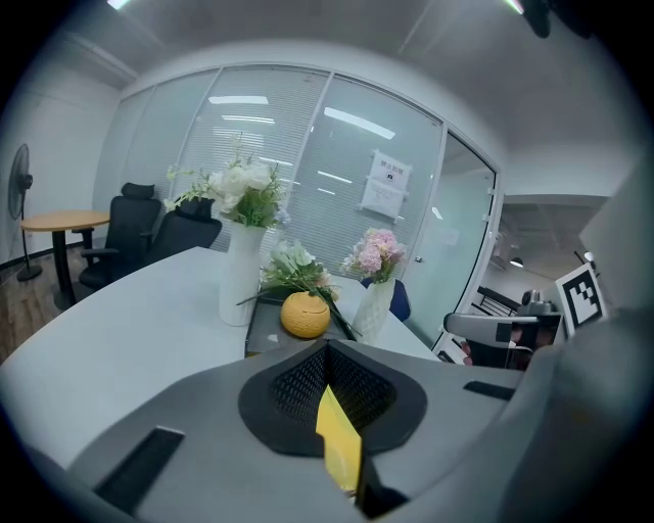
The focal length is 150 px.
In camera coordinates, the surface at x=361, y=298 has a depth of 71 cm.
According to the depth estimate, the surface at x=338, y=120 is 92 cm from the camera.
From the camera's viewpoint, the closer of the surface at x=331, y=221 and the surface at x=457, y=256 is the surface at x=331, y=221.
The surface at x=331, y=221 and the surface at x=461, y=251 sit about 152 cm from each other.
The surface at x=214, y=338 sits 26 cm from the camera.
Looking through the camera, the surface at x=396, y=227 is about 116 cm away.
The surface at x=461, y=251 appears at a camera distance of 141 cm.
